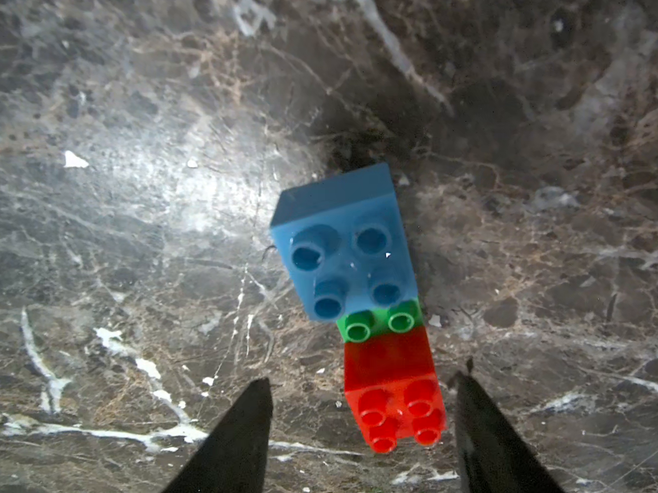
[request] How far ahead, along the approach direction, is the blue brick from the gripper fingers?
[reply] Around 0.8 cm forward.
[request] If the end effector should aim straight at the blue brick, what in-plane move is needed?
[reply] Roughly 0.4 cm to the left and 4.2 cm up.
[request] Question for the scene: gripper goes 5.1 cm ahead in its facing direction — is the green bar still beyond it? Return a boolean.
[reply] False
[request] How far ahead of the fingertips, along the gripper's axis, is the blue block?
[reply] 0.8 cm from the fingertips.
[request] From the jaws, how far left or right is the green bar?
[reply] Should be 0.8 cm to the right.
